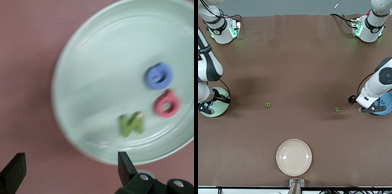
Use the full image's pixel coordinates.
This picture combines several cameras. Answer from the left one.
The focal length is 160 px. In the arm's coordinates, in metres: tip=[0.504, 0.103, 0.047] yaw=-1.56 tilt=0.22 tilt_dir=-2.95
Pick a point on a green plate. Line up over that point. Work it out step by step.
Green plate: at (93, 80)
Where the gripper would land: (72, 140)
Error right in the image ≈ 0.028 m
Error up in the image ≈ 0.067 m
Image right, in the arm's axes = (cos(yaw), sin(yaw)) = (cos(-1.56), sin(-1.56)) = (0.011, -1.000)
Image up, in the arm's axes = (-sin(yaw), cos(yaw)) = (1.000, 0.011)
Move = error right × image right + error up × image up = 0.028 × (0.011, -1.000) + 0.067 × (1.000, 0.011) = (0.067, -0.027) m
New position = tip + move = (0.504, 0.103) + (0.067, -0.027) = (0.571, 0.076) m
Length of the move = √(0.067² + (-0.027)²) = 0.072 m
Lined up to begin with (within 0.02 m)? 0.072 ≥ 0.02, so no
